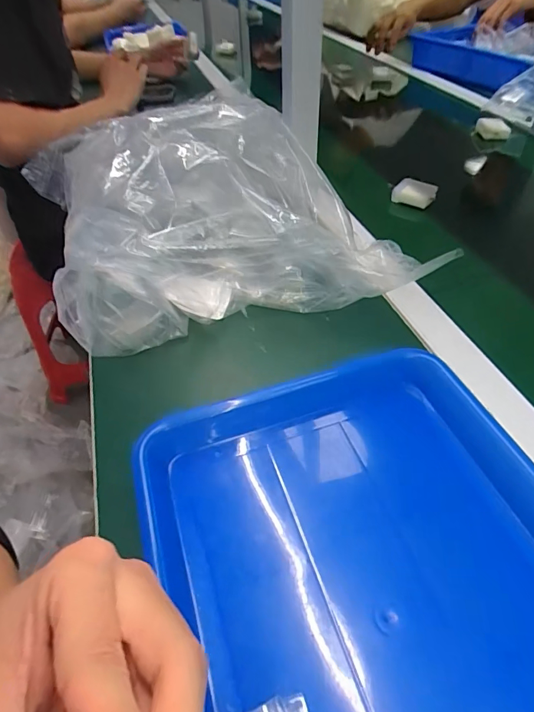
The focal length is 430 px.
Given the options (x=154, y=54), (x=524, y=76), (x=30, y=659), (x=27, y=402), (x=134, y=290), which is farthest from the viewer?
(x=27, y=402)

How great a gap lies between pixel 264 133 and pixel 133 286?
0.382 m

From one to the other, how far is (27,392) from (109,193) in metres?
0.952

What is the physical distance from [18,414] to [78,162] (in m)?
0.717

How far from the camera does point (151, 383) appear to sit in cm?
41.5

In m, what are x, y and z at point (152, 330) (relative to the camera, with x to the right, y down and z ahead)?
(-0.110, -0.025, 0.410)

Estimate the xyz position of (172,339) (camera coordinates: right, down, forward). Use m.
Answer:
(-0.092, -0.016, 0.414)

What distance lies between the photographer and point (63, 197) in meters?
0.700

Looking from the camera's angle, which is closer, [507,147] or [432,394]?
[432,394]

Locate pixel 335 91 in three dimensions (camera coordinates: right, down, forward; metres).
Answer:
(0.288, -1.109, 1.792)

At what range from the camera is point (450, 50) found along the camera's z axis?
939mm

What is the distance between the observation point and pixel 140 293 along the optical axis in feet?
1.267

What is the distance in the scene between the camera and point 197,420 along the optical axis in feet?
1.049

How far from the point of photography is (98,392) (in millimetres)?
398

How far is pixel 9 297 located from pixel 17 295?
465 mm

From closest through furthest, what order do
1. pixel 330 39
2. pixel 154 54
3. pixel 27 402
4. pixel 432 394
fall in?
pixel 432 394
pixel 154 54
pixel 27 402
pixel 330 39

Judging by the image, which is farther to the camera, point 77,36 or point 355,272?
point 77,36

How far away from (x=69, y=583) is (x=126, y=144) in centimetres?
54.8

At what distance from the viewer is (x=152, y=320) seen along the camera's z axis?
0.408 metres

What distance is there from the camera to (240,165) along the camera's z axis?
48.7 centimetres

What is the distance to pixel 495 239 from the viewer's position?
88.8cm

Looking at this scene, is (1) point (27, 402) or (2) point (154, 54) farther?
(1) point (27, 402)

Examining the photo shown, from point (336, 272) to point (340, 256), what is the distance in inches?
0.67
